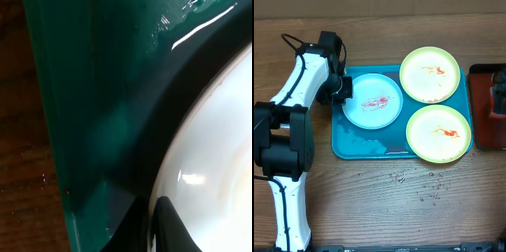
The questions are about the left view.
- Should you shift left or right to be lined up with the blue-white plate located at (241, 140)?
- right
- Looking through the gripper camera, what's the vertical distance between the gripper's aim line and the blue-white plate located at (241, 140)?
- up 26 mm
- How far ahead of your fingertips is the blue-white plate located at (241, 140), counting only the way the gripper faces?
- approx. 12 mm
